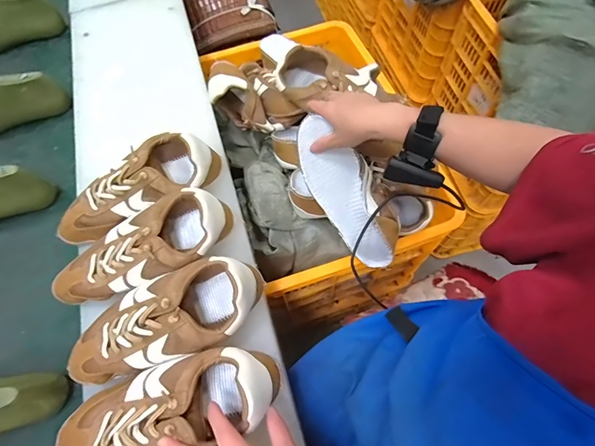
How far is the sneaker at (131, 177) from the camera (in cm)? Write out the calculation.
Edge pixels: (57, 235), (219, 155)
Physical size across the view ≈ 26.6 cm
Size in the image = √((219 − 57)² + (235 − 155)²) = 181 px
Focal length ≈ 340 px
Depth = focal length × physical size / size in the image = 340 × 26.6 / 181 = 50.0 cm
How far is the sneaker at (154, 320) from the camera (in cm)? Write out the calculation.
Edge pixels: (67, 367), (263, 280)
Physical size across the view ≈ 25.8 cm
Size in the image = √((263 − 67)² + (367 − 280)²) = 214 px
Depth = focal length × physical size / size in the image = 340 × 25.8 / 214 = 41.0 cm
